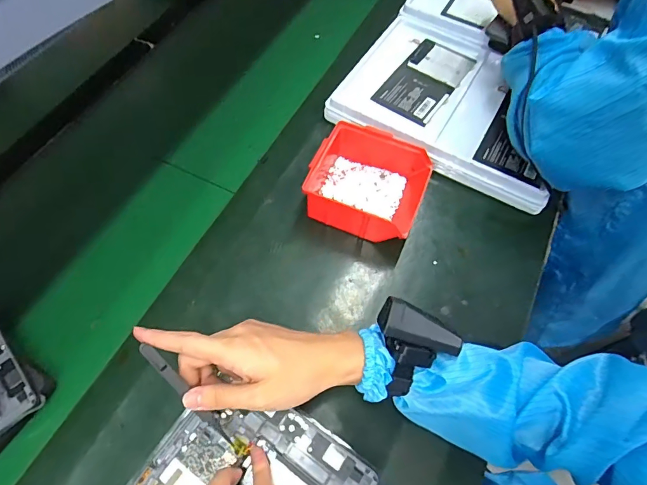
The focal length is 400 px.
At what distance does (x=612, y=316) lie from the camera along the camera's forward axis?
0.726m

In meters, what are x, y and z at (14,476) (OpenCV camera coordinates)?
(-0.297, 0.225, 0.375)

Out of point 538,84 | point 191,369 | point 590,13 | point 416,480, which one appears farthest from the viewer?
point 590,13

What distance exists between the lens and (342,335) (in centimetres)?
36.2

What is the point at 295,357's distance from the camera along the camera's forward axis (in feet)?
1.056

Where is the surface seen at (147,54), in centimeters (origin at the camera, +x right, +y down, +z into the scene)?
(-31.4, -33.5, 70.1)

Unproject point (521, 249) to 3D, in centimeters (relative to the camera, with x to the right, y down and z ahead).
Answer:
(25.0, 0.8, 50.9)

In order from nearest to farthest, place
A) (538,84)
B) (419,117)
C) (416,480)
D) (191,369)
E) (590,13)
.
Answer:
(191,369) → (416,480) → (538,84) → (419,117) → (590,13)

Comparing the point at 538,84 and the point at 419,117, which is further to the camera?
the point at 419,117

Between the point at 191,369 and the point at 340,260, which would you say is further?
the point at 340,260

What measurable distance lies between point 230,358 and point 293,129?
1.290ft

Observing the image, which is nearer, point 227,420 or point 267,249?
point 227,420

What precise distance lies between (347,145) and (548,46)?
0.278 metres

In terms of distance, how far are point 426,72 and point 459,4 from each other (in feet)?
0.607

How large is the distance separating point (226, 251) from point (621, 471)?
0.414 metres

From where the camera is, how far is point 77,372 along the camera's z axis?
435mm

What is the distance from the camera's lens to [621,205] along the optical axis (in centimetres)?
52.6

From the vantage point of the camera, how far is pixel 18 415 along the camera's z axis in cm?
38.7

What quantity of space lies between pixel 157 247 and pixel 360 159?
0.299m

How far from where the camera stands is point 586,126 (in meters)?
0.417

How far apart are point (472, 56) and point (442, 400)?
562 millimetres

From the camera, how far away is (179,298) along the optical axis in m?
0.455

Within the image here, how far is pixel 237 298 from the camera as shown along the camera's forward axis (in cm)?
46.3
